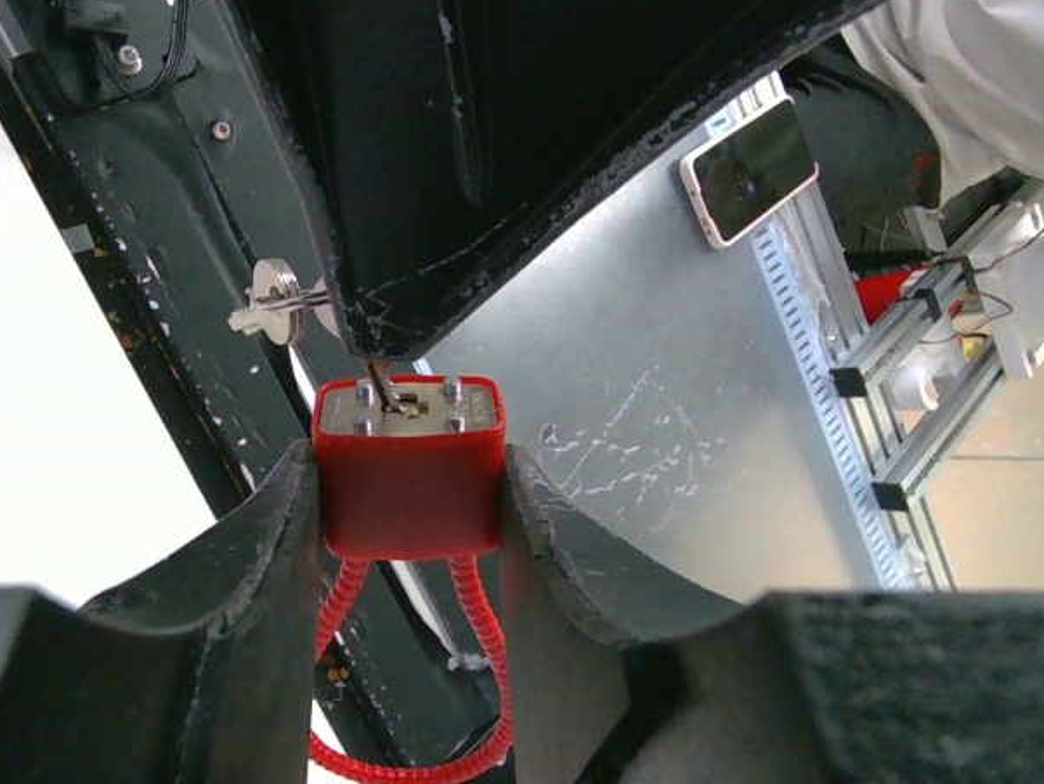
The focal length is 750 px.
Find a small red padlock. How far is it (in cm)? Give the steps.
Position in the image: (410, 462)
Edges: (319, 468), (503, 468)
Size in the image = 503 - 319 = 184 px
True size: about 3.2 cm
Depth = focal length * true size / size in the image = 750 * 3.2 / 184 = 13.0 cm
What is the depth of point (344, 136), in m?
0.090
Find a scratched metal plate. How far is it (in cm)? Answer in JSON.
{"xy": [630, 342], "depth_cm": 54.6}
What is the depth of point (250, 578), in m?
0.082
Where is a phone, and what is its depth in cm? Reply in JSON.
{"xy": [751, 167], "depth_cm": 61.8}
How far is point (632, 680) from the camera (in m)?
0.052
